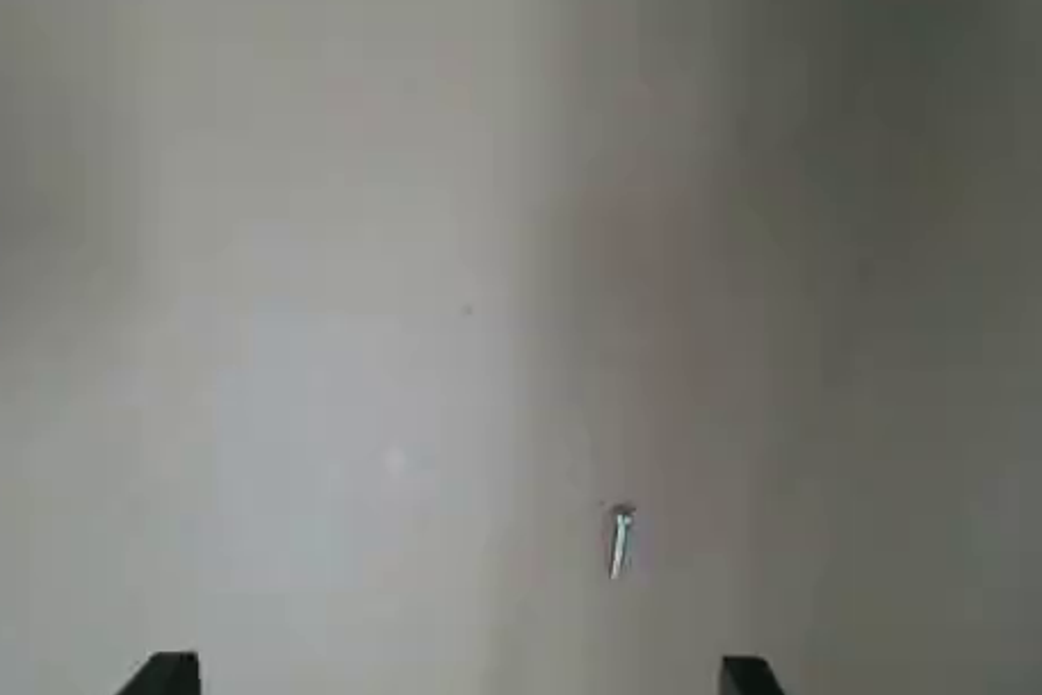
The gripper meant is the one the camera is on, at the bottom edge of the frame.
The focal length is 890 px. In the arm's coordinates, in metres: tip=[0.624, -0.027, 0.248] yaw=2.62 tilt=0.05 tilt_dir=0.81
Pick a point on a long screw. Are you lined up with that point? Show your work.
Long screw: pixel (619, 543)
Going straight down, the gripper lands at: (510, 395)
Offset right in the picture ≈ 0.050 m
Offset up in the picture ≈ -0.071 m
Picture right, in the arm's axes = (cos(yaw), sin(yaw)) = (cos(2.62), sin(2.62)) = (-0.867, 0.498)
Picture up, in the arm's axes = (-sin(yaw), cos(yaw)) = (-0.498, -0.867)
Move = offset right × picture right + offset up × picture up = 0.050 × (-0.867, 0.498) + (-0.071) × (-0.498, -0.867) = (-0.008, 0.086) m
New position = tip + move = (0.624, -0.027) + (-0.008, 0.086) = (0.616, 0.059) m
Distance to move = √((-0.008)² + 0.086²) = 0.086 m
Lined up (within 0.02 m)? 0.086 ≥ 0.02, so no
